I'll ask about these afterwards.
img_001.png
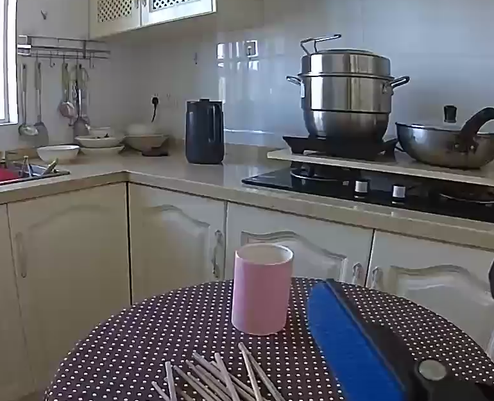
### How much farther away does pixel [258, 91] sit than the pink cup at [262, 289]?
approx. 1.10 meters

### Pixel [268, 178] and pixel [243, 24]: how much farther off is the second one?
approx. 0.31 meters

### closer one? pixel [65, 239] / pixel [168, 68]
pixel [65, 239]

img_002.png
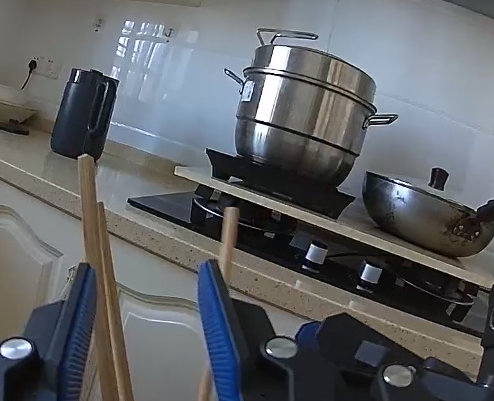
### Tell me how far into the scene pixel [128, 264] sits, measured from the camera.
approx. 0.60 meters

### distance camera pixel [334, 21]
approx. 1.05 meters

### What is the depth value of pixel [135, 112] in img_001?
approx. 1.96 meters

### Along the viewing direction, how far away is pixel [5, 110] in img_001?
approx. 1.45 meters

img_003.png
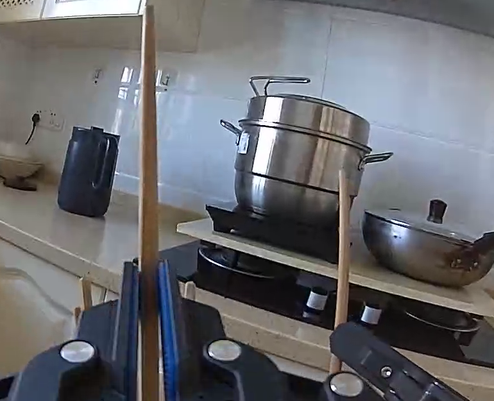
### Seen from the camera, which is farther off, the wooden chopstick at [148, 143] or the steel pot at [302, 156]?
the steel pot

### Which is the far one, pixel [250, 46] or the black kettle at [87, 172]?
pixel [250, 46]

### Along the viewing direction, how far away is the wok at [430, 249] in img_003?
approx. 0.65 meters

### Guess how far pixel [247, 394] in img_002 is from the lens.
approx. 0.07 meters

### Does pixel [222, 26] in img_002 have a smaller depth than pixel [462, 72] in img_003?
no

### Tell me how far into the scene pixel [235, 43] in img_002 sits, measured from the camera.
approx. 1.14 meters

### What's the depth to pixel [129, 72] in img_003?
approx. 1.29 meters

